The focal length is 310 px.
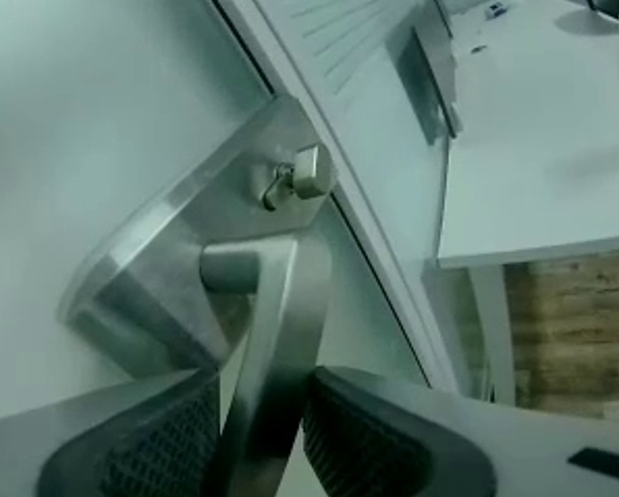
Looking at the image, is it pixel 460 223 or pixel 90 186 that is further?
pixel 460 223

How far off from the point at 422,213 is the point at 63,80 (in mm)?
460

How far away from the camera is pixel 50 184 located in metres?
0.10

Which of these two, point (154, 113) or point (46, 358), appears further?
point (154, 113)

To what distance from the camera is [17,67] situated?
86 mm

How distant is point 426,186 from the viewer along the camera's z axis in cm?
50.6

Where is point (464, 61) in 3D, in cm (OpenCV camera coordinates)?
(59.0, -66.2, 100.7)

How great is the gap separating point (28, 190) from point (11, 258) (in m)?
0.03

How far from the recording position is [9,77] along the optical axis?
8.4 cm

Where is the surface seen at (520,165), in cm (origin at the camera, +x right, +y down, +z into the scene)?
(35.7, -13.0, 48.2)

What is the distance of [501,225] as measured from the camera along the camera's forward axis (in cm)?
41.8

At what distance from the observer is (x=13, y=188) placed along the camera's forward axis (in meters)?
0.09

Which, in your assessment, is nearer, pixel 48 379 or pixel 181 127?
pixel 48 379

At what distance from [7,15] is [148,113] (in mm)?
87

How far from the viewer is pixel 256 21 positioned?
179 mm

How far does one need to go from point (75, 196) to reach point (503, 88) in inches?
36.44

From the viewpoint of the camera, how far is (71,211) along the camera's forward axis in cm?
11.1
